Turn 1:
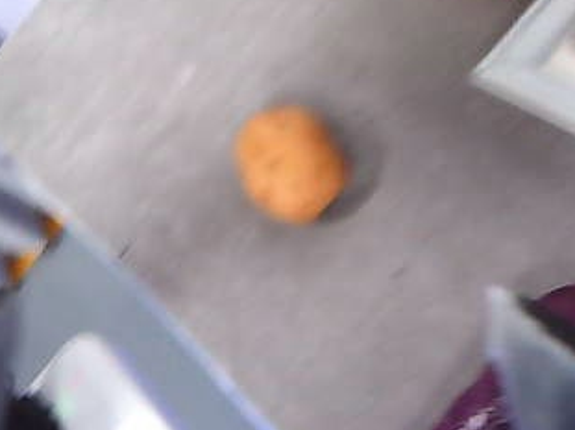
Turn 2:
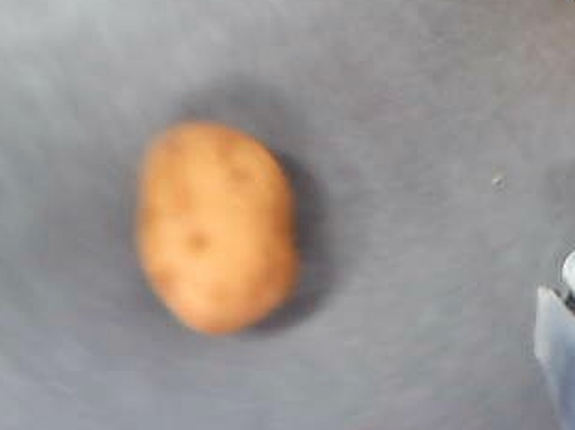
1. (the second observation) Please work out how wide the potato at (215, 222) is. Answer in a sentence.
In reality, the potato at (215, 222) is 6.5 cm wide.
